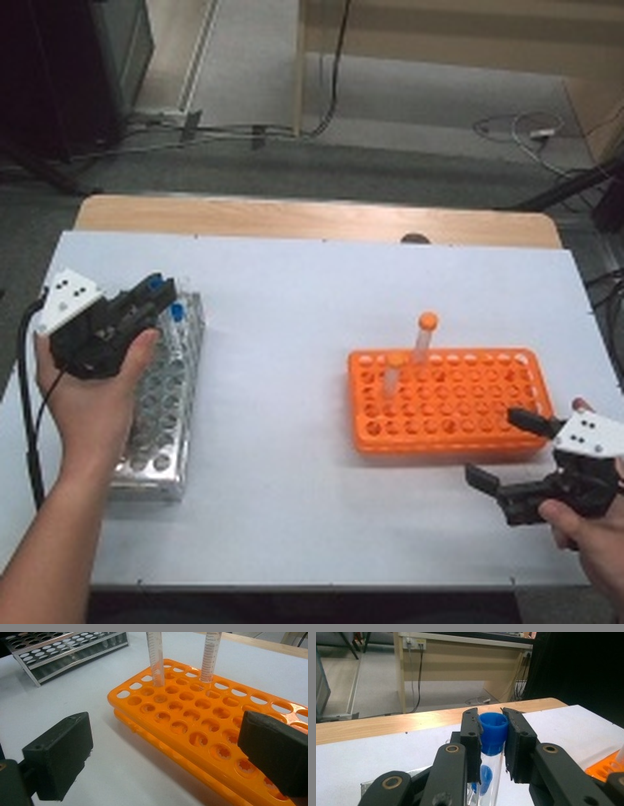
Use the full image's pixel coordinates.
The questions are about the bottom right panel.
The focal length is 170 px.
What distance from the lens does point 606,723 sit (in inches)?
20.41

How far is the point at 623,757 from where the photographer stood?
0.280 meters

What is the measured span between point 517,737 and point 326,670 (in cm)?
302.7

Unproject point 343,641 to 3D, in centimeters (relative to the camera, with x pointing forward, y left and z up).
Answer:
(284.2, 207.8, 126.7)

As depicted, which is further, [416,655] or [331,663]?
[331,663]

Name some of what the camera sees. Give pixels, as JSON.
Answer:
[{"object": "clear tube", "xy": [493, 729]}]

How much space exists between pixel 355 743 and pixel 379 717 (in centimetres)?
12.3

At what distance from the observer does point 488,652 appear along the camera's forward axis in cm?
163.9

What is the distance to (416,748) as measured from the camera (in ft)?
1.040

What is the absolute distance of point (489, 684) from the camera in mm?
2314

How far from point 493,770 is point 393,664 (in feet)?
10.766

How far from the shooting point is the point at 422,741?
33.6 centimetres

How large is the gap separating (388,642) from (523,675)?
117.15 inches

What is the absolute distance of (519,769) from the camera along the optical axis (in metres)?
0.084

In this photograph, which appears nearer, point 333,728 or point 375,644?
point 333,728

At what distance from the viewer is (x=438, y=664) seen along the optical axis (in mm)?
1517

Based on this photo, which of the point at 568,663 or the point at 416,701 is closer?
the point at 568,663

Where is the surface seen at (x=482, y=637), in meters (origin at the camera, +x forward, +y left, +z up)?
(1.288, -0.095, 0.614)
